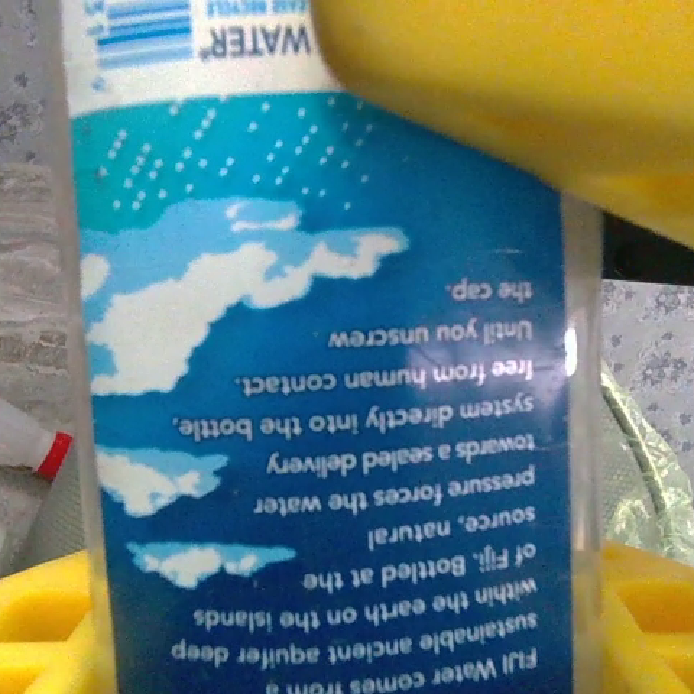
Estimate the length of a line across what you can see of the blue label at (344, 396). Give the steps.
Actual span ≈ 4.2 cm
Opposite edges: (95, 408), (566, 386)
Apparent span = √((566 - 95)² + (408 - 386)²) = 472 px
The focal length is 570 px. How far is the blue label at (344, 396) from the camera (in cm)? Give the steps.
Distance from the camera = focal length · actual span / apparent span = 570 · 4.2 / 472 = 5.1 cm
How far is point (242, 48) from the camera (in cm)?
4.5
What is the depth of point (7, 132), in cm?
54.2
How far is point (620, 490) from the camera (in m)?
0.274
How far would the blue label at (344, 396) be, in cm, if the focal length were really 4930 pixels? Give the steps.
Distance from the camera = focal length · actual span / apparent span = 4930 · 4.2 / 472 = 43.9 cm
